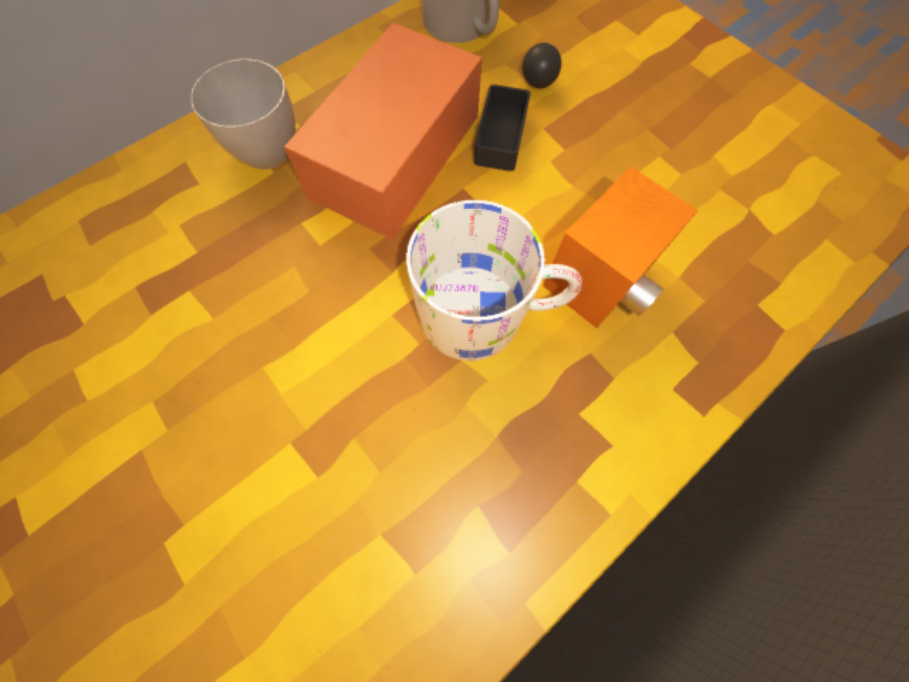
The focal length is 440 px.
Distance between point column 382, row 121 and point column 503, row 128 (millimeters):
149
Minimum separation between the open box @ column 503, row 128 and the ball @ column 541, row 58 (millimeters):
23
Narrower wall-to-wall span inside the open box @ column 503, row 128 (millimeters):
39
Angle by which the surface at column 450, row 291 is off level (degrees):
0
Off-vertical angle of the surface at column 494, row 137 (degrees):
90
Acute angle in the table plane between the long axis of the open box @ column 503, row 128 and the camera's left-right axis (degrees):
78
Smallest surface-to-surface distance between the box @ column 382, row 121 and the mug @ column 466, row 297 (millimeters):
60
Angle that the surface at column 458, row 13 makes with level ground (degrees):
89
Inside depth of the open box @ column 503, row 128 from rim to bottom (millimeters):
22
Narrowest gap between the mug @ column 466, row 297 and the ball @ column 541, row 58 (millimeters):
232
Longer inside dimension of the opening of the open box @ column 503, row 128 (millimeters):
82
